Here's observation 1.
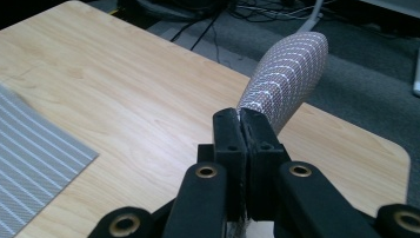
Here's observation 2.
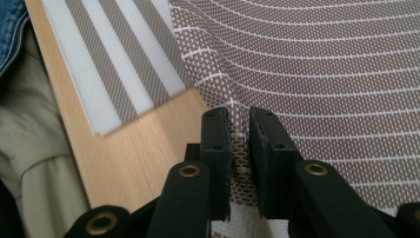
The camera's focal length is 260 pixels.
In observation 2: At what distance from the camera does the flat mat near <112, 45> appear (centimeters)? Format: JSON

{"answer_cm": 18.0}

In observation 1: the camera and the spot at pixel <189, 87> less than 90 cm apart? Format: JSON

{"answer": true}

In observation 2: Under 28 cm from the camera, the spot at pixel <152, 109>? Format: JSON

{"answer": true}

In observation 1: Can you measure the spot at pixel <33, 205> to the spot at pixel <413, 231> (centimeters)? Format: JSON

{"answer_cm": 38.9}

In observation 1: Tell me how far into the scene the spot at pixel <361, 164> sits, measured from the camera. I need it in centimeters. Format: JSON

{"answer_cm": 38.8}

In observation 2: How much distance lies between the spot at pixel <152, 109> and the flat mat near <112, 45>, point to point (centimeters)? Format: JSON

{"answer_cm": 5.8}

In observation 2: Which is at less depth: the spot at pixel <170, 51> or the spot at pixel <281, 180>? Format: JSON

{"answer": "spot at pixel <281, 180>"}

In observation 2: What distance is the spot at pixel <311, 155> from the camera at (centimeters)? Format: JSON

{"answer_cm": 12.2}

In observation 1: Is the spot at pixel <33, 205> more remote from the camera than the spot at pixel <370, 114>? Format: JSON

{"answer": false}

